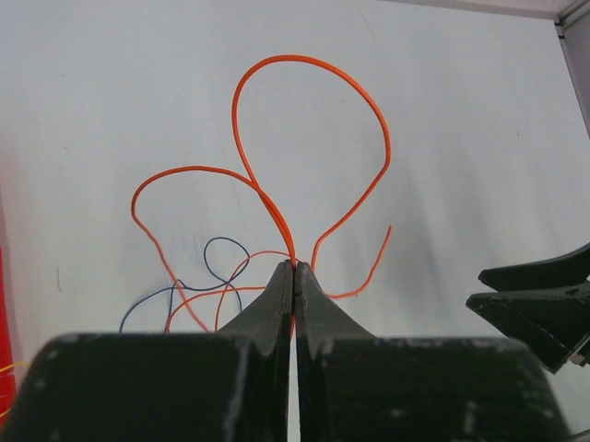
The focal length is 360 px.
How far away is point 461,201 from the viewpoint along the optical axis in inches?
21.41

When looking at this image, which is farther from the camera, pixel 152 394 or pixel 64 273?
pixel 64 273

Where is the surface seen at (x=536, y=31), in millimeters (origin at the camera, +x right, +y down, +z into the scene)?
(456, -369, 684)

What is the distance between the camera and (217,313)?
0.41 m

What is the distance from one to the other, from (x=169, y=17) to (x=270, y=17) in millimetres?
140

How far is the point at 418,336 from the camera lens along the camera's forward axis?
1.563 ft

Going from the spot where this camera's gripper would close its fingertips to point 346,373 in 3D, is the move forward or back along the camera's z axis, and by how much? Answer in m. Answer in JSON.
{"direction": "back", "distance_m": 0.116}

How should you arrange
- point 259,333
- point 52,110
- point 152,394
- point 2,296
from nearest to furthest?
point 152,394 < point 259,333 < point 2,296 < point 52,110

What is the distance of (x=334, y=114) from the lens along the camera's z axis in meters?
0.51

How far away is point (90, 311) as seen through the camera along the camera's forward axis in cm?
37.3

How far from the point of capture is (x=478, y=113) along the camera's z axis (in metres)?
0.59

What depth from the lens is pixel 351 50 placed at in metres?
0.55

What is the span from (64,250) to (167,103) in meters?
0.21

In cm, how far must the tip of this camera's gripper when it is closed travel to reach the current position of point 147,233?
30.7

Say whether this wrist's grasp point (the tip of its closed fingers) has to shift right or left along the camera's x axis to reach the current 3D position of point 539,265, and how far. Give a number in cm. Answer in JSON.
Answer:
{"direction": "right", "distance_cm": 24.5}

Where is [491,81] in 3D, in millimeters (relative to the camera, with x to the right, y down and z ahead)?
(336, -247, 619)

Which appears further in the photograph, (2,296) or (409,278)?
(409,278)

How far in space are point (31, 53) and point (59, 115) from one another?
0.265ft

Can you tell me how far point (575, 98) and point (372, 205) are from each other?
0.51 meters

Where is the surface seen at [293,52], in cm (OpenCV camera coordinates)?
(-0.7, -24.5, 51.3)

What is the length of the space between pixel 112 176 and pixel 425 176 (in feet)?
1.38

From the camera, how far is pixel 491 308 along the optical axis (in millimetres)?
314

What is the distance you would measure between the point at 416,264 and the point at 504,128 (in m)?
0.30

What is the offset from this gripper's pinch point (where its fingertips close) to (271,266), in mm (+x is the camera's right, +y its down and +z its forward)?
(-31, 34, 290)

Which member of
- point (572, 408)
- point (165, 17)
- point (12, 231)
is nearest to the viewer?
point (12, 231)

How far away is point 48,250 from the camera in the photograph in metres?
0.37

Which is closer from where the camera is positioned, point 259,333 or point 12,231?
point 259,333
